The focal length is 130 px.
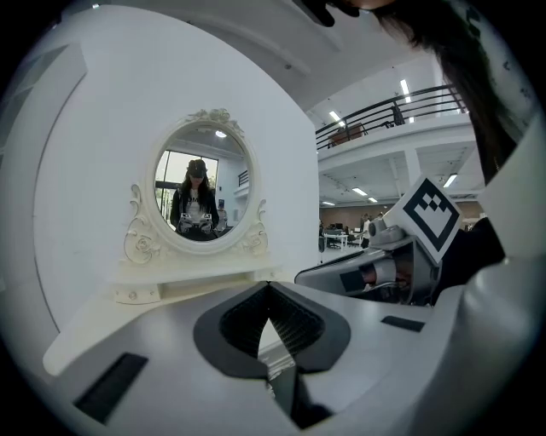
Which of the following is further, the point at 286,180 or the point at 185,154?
the point at 286,180

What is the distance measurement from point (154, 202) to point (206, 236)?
258 mm

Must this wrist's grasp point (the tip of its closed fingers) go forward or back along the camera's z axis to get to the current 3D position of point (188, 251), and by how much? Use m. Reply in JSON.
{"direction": "forward", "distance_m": 0.347}

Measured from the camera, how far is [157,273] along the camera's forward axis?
37.7 cm

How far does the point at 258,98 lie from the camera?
0.667 m

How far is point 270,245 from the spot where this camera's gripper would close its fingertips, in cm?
61.6

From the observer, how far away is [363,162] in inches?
92.01

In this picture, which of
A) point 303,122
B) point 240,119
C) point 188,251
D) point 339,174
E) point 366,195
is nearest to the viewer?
point 188,251

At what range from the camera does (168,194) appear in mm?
446

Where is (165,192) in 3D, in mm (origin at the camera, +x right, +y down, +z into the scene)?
(-433, -101, 439)

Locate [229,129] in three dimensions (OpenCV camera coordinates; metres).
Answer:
(-0.205, -0.437, 0.557)

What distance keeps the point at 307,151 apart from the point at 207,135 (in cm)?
78.6

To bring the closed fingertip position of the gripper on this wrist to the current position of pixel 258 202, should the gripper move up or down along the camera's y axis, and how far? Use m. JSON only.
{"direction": "up", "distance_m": 0.127}

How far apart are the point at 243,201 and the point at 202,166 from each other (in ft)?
0.860

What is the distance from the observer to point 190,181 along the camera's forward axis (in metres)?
0.505

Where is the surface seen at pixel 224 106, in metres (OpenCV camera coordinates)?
(-0.238, -0.569, 0.522)

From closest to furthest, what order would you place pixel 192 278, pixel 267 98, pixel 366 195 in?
pixel 192 278
pixel 267 98
pixel 366 195

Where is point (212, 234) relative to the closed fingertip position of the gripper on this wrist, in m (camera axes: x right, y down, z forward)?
(-0.274, 0.029, 0.439)

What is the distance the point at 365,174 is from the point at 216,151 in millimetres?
4053

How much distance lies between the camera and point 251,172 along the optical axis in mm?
649

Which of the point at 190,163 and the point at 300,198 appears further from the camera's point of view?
the point at 300,198

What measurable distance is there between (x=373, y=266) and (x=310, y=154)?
3.648 feet

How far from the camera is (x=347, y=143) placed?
2.368 meters

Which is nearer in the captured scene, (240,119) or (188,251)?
(188,251)

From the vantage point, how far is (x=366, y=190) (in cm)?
429.0

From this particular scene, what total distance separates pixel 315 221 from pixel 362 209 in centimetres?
556.1

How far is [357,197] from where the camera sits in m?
4.751
